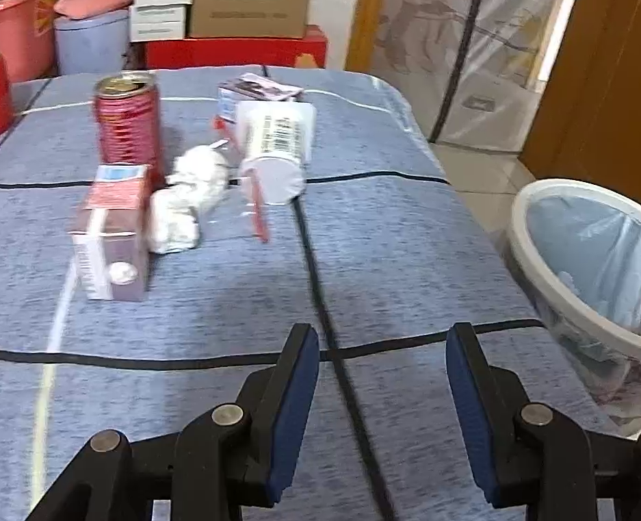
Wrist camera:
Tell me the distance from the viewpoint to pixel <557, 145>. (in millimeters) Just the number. 1279
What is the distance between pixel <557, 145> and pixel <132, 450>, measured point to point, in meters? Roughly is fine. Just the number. 1.55
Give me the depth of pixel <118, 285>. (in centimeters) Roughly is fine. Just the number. 22
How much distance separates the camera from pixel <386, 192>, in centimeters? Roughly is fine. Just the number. 32
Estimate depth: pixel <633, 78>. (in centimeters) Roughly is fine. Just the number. 83
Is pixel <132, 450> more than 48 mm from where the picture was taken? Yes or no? yes
